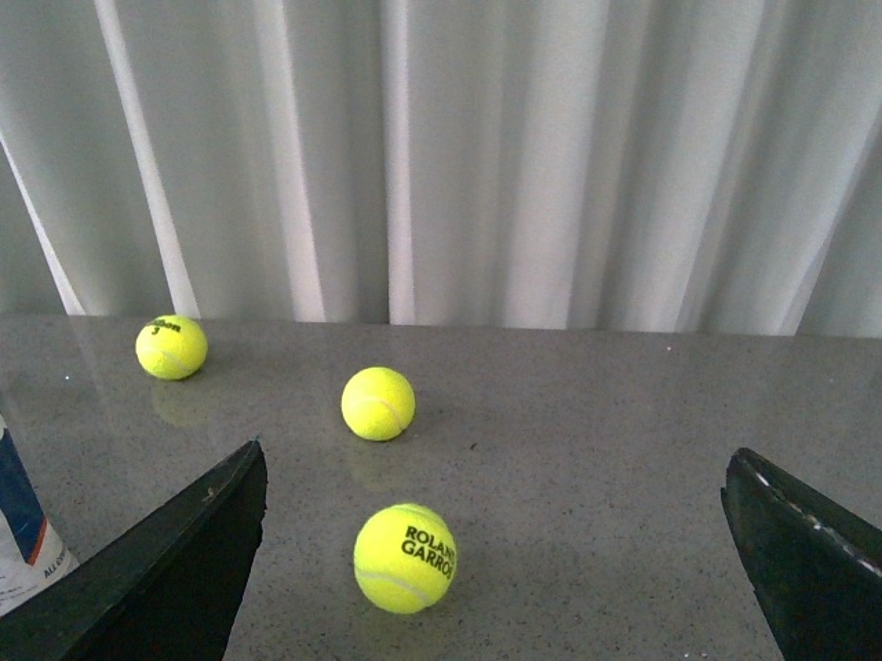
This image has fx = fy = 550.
| L/R offset from the fingertips to the can at (21, 529) | Left by 9.7 in |
| distance camera to the can at (21, 529) | 12.1 in |
| the can at (21, 529) vertical offset from gripper line, tool frame | Down by 7.0 in |
